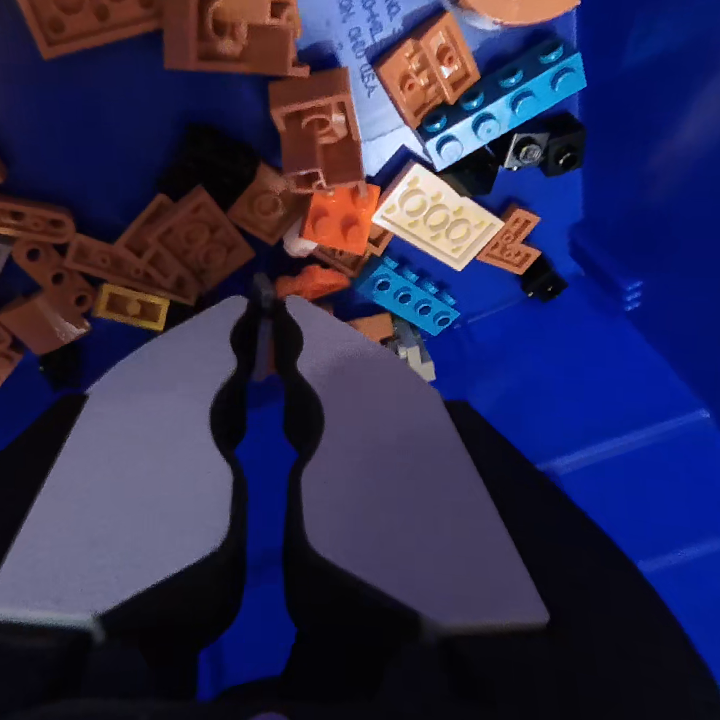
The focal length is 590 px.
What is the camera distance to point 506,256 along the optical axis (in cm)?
16.2

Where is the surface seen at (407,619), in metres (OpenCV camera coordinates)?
(0.005, 0.028, 0.068)

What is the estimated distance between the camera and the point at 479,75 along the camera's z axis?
12.8cm

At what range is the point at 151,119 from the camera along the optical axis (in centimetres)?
11.2

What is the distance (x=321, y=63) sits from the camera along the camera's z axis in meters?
0.12

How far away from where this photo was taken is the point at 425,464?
88 millimetres

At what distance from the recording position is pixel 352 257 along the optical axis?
0.493ft

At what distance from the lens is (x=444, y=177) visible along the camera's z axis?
0.14 m

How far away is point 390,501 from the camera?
8.1 centimetres

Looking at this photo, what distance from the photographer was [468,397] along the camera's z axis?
0.556 ft

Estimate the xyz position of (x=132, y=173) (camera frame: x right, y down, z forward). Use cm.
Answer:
(-4.9, -4.0, 11.9)
